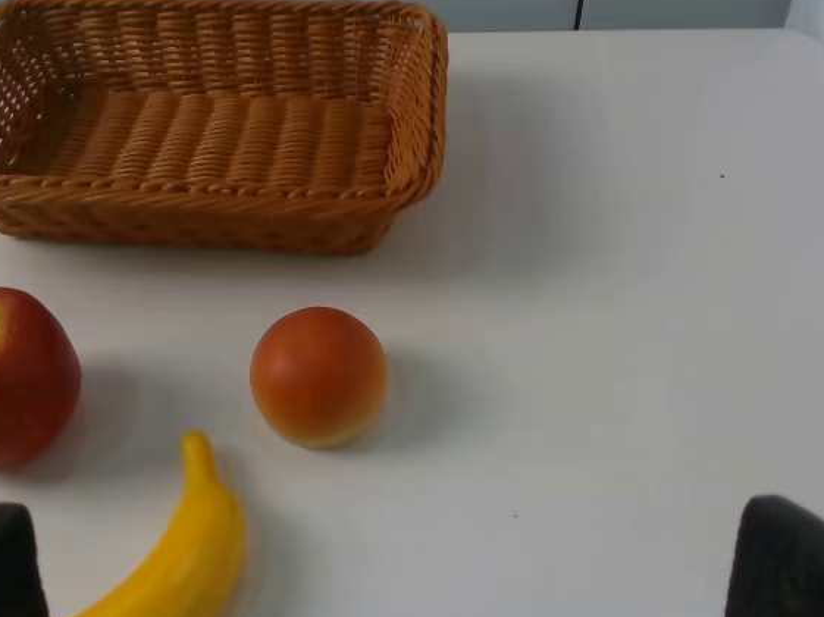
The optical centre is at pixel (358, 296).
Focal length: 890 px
in camera coordinates (x right, y down, z forward), what is the position of the banana? use mm.
=> (-74, 107, 356)
